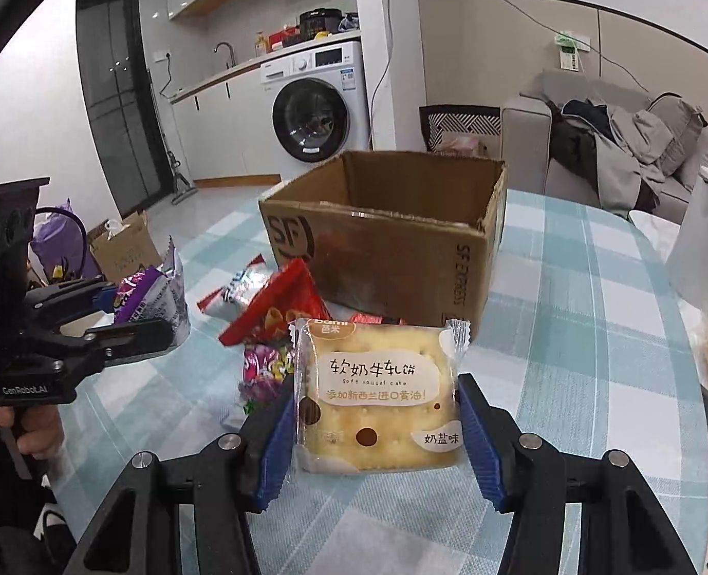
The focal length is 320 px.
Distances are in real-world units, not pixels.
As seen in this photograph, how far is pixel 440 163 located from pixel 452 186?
0.086 ft

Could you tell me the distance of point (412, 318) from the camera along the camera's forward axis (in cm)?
23.1

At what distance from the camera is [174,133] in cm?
197.8

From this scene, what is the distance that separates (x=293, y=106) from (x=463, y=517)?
1678 mm

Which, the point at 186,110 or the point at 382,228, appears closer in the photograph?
the point at 382,228

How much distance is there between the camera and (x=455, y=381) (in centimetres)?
10.3

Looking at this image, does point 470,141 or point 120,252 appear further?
point 470,141

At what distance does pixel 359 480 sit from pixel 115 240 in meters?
1.43

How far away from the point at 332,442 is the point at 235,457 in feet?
0.12

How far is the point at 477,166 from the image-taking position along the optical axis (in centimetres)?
26.4

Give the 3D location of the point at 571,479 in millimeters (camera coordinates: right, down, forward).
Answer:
(54, 48, 54)

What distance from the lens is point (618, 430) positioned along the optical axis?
133 millimetres

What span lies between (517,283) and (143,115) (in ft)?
8.67

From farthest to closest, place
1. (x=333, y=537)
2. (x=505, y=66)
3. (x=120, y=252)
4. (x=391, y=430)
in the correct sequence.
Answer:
(x=505, y=66)
(x=120, y=252)
(x=333, y=537)
(x=391, y=430)

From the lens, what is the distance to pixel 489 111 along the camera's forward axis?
4.336 ft

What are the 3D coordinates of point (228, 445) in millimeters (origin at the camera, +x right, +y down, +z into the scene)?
(-33, 40, 70)

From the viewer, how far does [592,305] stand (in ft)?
0.73

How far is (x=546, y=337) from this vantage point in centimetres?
20.8

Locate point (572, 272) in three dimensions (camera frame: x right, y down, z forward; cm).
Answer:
(21.8, -1.8, 26.2)

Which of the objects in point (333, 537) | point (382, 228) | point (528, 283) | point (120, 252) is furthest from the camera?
point (120, 252)

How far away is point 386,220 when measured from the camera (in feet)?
0.62

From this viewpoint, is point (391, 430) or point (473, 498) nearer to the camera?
point (391, 430)

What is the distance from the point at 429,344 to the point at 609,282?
266mm
